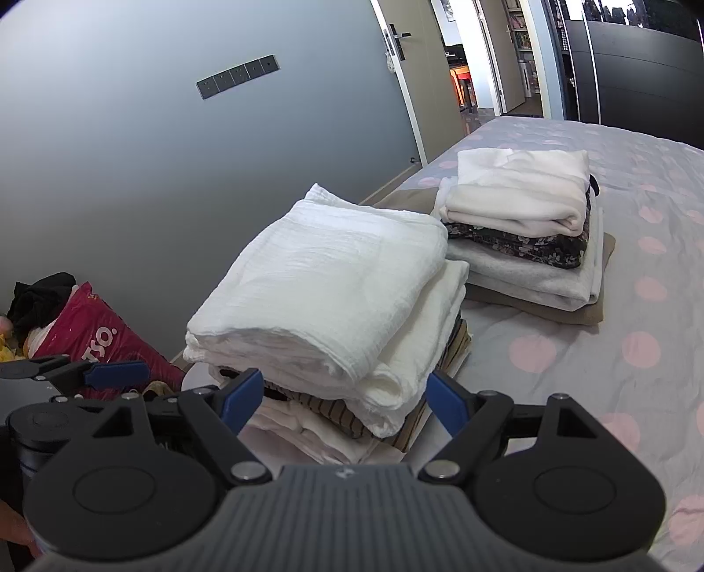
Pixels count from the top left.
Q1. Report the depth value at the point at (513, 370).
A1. 0.428 meters

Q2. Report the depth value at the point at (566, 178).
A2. 0.424 meters

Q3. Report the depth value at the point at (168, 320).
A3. 1.342 meters

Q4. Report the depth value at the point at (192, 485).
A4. 0.048 meters

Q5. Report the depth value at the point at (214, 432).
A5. 0.068 meters

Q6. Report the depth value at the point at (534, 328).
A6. 0.463 meters

